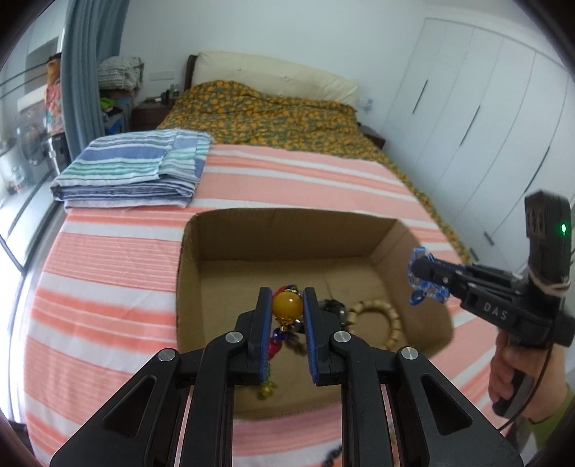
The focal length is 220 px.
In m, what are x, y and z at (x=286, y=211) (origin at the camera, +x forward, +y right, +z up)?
(0.244, 0.001, 0.029)

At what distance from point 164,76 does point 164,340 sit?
2.421 meters

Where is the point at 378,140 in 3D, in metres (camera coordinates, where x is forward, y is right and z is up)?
(2.239, 1.072, 1.126)

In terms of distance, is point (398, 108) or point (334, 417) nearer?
point (334, 417)

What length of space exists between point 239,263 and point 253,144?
1131 mm

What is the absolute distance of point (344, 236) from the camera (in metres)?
0.301

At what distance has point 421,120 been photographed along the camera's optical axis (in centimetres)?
186.8

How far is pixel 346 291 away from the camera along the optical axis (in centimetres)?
30.4

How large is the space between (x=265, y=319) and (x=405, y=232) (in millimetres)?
285

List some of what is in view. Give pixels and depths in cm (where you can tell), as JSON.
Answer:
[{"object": "beige bead bracelet", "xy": [377, 313]}, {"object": "orange flowered quilt", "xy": [272, 115], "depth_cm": 166.3}, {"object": "blue crystal bracelet", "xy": [417, 296]}, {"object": "open cardboard box", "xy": [287, 216], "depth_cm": 24.9}, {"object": "folded blue striped blanket", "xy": [143, 165], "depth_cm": 32.2}]

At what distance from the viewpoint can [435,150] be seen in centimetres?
176.0

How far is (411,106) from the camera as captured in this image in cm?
195.7

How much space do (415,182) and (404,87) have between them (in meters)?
1.255

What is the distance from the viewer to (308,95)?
185.9 centimetres

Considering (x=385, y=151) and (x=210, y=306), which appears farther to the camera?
(x=385, y=151)

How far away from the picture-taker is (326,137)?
1.637 m

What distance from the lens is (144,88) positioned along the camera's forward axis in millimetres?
1534

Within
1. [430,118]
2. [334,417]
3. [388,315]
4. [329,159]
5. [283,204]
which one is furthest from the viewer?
[430,118]
